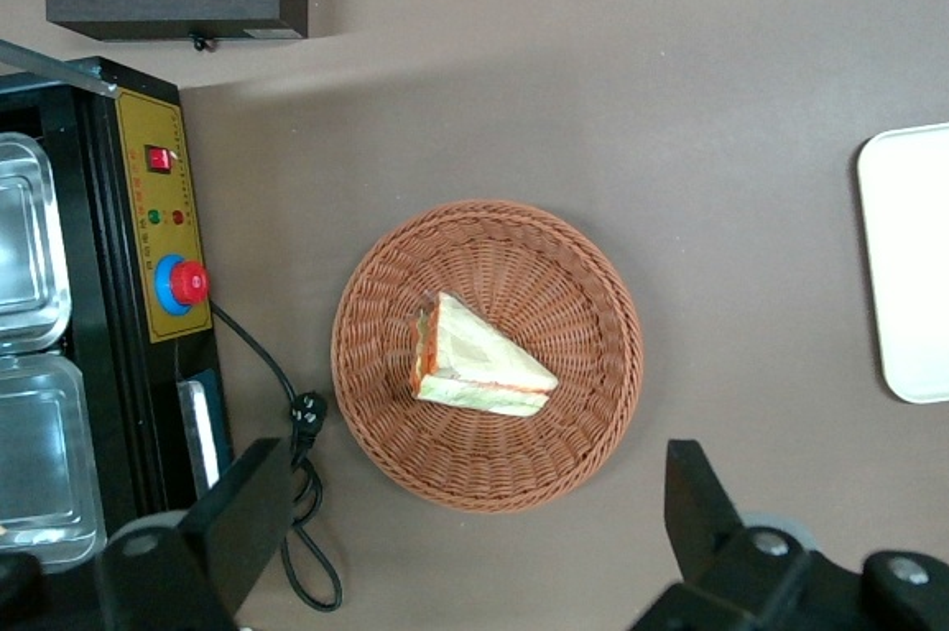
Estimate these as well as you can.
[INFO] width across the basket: 29.2 cm
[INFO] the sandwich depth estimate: 55.1 cm
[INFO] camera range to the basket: 62.1 cm
